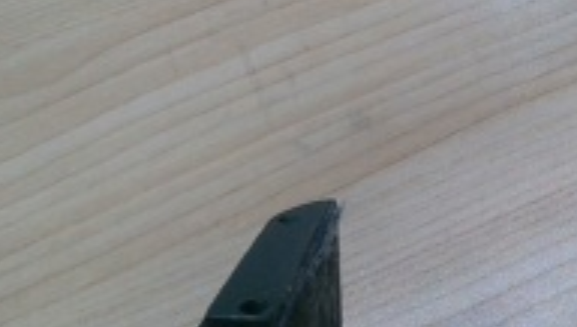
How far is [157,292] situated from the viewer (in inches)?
6.01

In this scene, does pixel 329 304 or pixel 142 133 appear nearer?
pixel 329 304

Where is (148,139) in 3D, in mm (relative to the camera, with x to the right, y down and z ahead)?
(-35, -6, 179)

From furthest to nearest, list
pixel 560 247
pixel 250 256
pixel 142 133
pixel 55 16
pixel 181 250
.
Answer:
pixel 55 16, pixel 142 133, pixel 181 250, pixel 560 247, pixel 250 256

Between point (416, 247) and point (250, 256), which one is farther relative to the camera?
point (416, 247)

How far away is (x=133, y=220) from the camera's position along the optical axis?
165 mm

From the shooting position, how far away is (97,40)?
204 mm

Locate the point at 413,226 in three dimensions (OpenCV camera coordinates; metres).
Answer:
(0.028, 0.014, 0.146)

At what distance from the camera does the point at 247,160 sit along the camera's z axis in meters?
0.168

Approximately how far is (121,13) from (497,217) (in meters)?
0.128

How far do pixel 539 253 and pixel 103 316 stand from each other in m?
0.097

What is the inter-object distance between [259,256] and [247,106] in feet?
0.316

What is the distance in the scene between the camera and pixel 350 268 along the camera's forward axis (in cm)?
14.4

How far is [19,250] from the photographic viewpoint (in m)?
0.168

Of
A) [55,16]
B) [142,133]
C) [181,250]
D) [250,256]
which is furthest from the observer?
[55,16]

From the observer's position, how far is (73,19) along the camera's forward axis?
0.212 m

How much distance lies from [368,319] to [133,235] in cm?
6.0

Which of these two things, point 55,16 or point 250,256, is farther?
point 55,16

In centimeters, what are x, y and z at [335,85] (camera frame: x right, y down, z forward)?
(1.3, -2.0, 17.5)

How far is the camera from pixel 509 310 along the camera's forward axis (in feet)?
0.426

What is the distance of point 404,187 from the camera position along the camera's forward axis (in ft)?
0.501

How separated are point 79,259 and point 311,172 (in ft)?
0.187

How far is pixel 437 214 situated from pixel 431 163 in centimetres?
1.4
